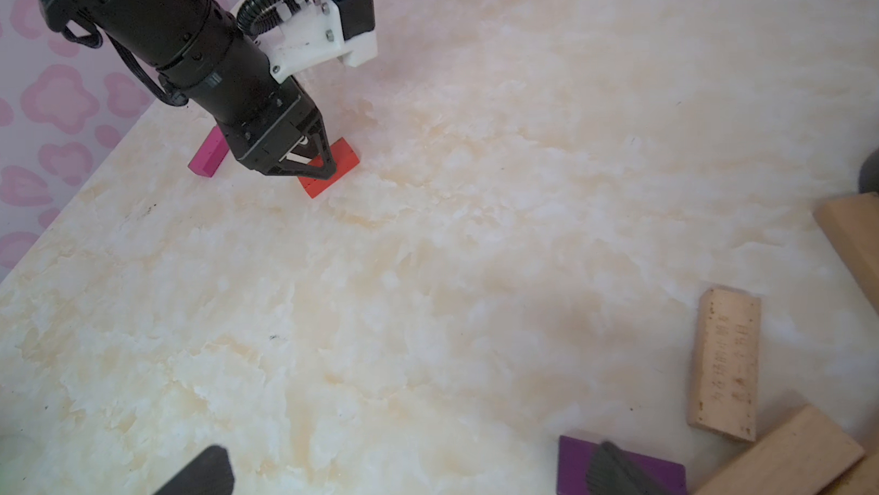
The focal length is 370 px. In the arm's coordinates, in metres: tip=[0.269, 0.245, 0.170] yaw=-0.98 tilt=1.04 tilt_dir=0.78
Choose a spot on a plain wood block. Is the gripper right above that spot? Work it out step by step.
Plain wood block: at (807, 452)
Where the gripper would land: (481, 483)
Error right in the image ≈ 0.158 m
Error up in the image ≈ 0.012 m
Image right, in the arm's axes = (cos(yaw), sin(yaw)) = (cos(-0.98), sin(-0.98)) = (0.557, -0.830)
Image up, in the arm's axes = (-sin(yaw), cos(yaw)) = (0.830, 0.557)
Move = error right × image right + error up × image up = 0.158 × (0.557, -0.830) + 0.012 × (0.830, 0.557) = (0.098, -0.124) m
Target = tip + move = (0.269, 0.245) + (0.098, -0.124) = (0.367, 0.121) m
Distance to move = √(0.098² + (-0.124)²) = 0.158 m
Lined up (within 0.02 m)? 0.158 ≥ 0.02, so no
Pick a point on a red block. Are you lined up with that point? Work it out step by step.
Red block: at (347, 160)
Where the gripper would land: (481, 483)
Error right in the image ≈ -0.095 m
Error up in the image ≈ 0.244 m
Image right, in the arm's axes = (cos(yaw), sin(yaw)) = (cos(-0.98), sin(-0.98)) = (0.557, -0.830)
Image up, in the arm's axes = (-sin(yaw), cos(yaw)) = (0.830, 0.557)
Move = error right × image right + error up × image up = -0.095 × (0.557, -0.830) + 0.244 × (0.830, 0.557) = (0.150, 0.215) m
Target = tip + move = (0.269, 0.245) + (0.150, 0.215) = (0.419, 0.460) m
Distance to move = √(0.150² + 0.215²) = 0.262 m
Lined up (within 0.02 m)? 0.262 ≥ 0.02, so no
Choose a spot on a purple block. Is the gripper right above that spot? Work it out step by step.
Purple block: at (673, 470)
Where the gripper would land: (481, 483)
Error right in the image ≈ 0.100 m
Error up in the image ≈ 0.005 m
Image right, in the arm's axes = (cos(yaw), sin(yaw)) = (cos(-0.98), sin(-0.98)) = (0.557, -0.830)
Image up, in the arm's axes = (-sin(yaw), cos(yaw)) = (0.830, 0.557)
Move = error right × image right + error up × image up = 0.100 × (0.557, -0.830) + 0.005 × (0.830, 0.557) = (0.060, -0.080) m
Target = tip + move = (0.269, 0.245) + (0.060, -0.080) = (0.329, 0.165) m
Distance to move = √(0.060² + (-0.080)²) = 0.100 m
Lined up (within 0.02 m)? 0.100 ≥ 0.02, so no
